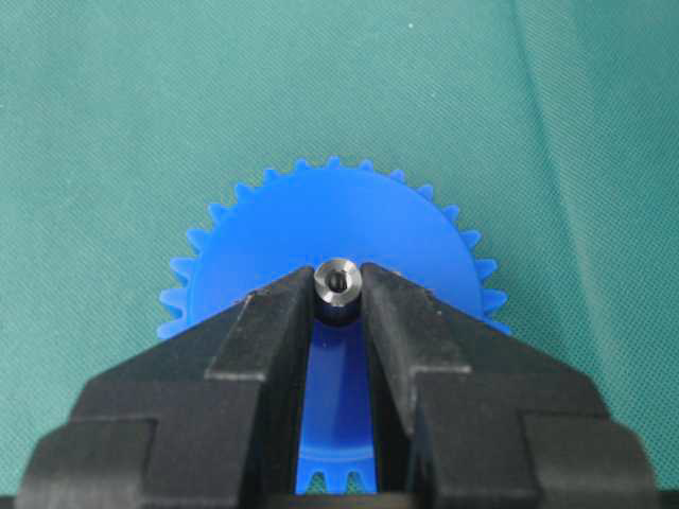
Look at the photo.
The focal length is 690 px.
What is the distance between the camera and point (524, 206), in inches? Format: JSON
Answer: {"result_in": 7.9}
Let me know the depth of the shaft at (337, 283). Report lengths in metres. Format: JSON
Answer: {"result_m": 0.167}
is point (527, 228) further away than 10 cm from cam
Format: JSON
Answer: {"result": true}
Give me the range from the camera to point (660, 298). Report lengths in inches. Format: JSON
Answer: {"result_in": 7.7}
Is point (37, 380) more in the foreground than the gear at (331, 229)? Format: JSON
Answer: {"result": false}
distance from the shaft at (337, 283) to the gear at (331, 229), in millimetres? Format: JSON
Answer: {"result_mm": 14}
